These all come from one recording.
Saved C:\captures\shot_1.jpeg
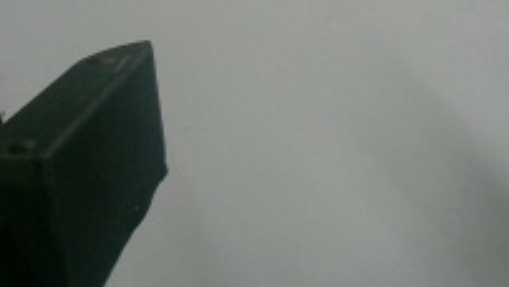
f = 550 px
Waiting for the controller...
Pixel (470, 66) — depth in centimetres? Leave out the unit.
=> 15.6
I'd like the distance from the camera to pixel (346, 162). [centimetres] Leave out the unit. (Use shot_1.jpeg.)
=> 16.1
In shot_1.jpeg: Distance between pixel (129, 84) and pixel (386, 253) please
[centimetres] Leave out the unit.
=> 8.5
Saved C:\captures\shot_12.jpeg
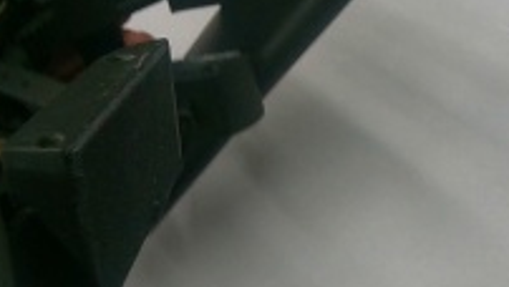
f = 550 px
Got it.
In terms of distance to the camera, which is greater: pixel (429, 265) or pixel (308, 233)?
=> pixel (308, 233)
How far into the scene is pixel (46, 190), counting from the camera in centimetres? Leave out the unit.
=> 7.3
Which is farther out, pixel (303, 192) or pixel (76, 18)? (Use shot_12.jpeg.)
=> pixel (303, 192)
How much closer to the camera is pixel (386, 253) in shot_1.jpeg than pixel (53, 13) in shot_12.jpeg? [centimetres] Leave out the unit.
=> 6.3
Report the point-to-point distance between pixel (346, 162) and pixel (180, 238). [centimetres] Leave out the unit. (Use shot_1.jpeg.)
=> 5.6
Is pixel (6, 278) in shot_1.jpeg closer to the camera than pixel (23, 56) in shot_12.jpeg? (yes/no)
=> yes
